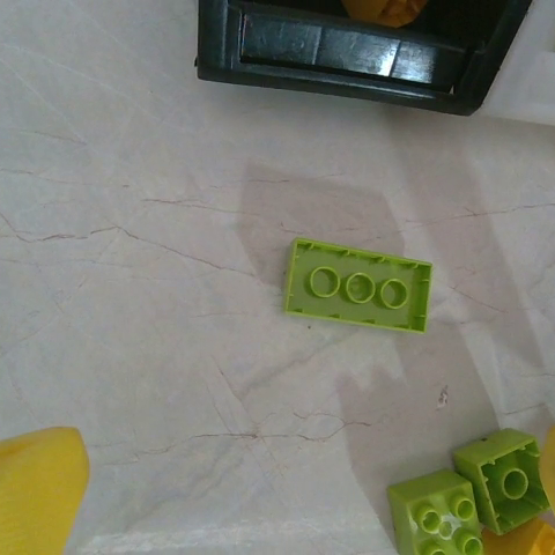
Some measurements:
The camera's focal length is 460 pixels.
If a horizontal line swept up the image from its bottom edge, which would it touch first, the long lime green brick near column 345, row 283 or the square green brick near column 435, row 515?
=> the square green brick
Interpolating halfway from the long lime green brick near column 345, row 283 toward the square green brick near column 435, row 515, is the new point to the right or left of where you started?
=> right
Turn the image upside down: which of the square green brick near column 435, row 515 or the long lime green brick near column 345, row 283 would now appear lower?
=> the long lime green brick
